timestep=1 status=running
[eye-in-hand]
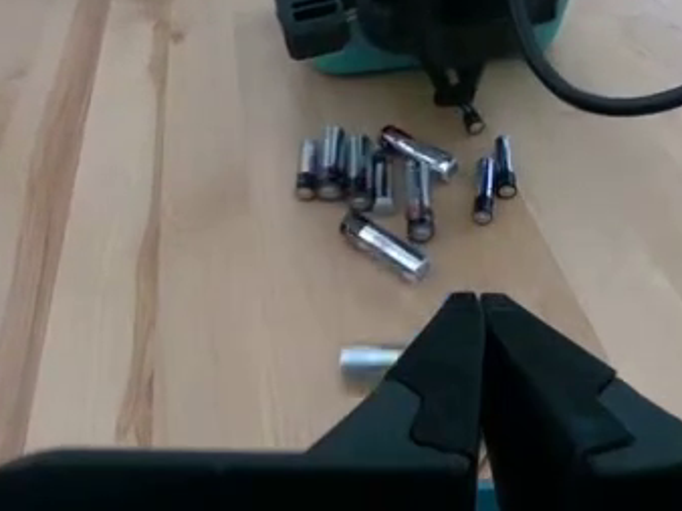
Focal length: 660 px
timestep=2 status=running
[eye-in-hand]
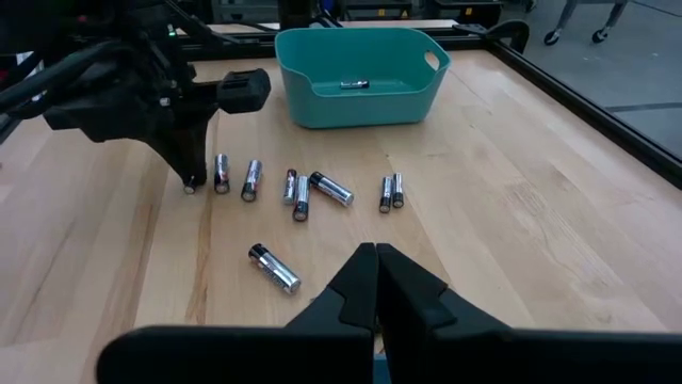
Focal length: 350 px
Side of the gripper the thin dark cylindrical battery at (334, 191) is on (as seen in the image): left
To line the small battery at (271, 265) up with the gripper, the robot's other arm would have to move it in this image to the right.
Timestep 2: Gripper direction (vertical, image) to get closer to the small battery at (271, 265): down.
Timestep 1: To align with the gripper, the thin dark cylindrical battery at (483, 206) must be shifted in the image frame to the left.
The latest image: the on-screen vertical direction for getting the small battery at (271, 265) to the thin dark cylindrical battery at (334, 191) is up
